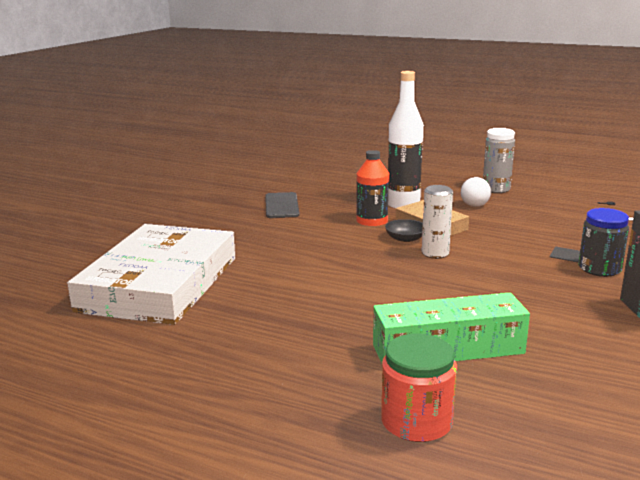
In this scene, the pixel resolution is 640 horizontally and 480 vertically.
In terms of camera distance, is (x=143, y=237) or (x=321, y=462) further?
(x=143, y=237)

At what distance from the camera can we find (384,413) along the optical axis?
883 millimetres

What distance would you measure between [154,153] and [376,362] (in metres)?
1.275

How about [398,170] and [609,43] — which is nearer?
[398,170]

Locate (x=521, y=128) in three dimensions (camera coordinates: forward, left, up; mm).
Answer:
(2307, -651, 360)

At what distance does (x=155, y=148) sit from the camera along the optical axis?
84.42 inches

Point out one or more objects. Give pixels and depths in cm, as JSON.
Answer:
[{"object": "jar", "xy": [418, 387], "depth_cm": 83.3}]

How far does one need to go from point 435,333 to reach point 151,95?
2194mm

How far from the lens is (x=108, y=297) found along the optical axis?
1.159m

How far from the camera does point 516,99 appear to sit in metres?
2.726

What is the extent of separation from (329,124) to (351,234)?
0.980 m

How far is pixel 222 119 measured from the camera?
248.6 centimetres

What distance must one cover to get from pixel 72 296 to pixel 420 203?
0.761m

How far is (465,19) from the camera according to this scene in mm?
4355

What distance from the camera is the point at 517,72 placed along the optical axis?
3.280 meters

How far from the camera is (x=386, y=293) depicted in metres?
1.239

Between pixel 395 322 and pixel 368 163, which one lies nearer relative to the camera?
pixel 395 322

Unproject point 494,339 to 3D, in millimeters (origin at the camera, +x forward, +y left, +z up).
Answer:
(1032, -252, -144)
